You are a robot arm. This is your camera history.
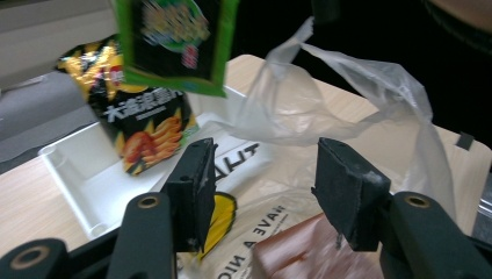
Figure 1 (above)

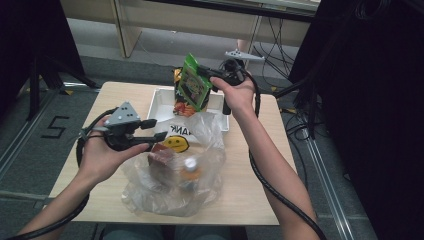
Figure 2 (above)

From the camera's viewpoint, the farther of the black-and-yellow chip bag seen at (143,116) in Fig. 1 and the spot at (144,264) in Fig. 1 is the black-and-yellow chip bag seen at (143,116) in Fig. 1.
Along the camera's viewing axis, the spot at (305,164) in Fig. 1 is 431 millimeters out.
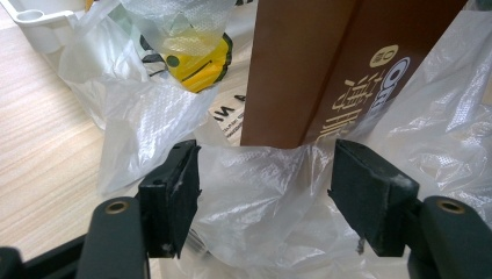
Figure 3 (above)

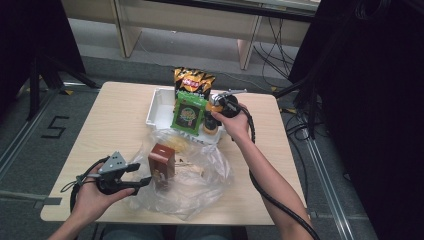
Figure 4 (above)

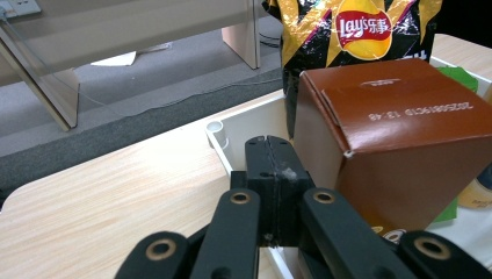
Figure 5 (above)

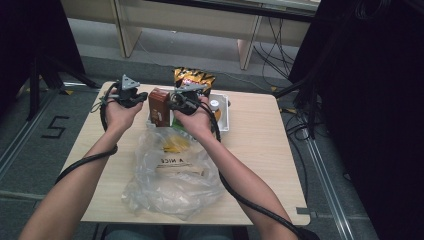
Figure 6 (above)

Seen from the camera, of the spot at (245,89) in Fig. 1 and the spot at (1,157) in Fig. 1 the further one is the spot at (1,157) in Fig. 1.
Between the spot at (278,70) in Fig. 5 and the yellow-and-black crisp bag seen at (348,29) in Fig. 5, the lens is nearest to the yellow-and-black crisp bag seen at (348,29) in Fig. 5.
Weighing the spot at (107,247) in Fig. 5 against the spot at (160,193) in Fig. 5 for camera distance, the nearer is the spot at (107,247) in Fig. 5.
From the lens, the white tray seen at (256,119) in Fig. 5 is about 273 millimeters away.
